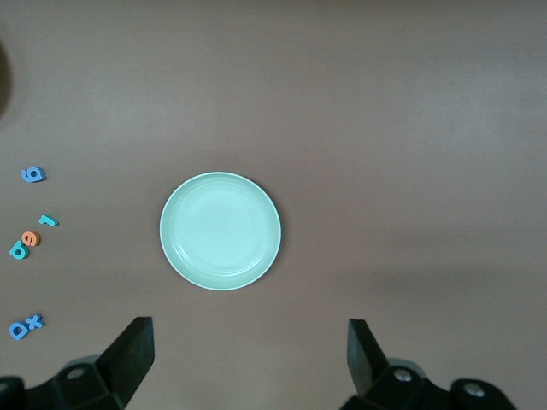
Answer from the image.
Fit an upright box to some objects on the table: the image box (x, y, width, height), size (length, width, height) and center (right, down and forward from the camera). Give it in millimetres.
1. mint green plate: [160, 172, 121, 118], [195, 194, 20], [-89, 45, 557] mm

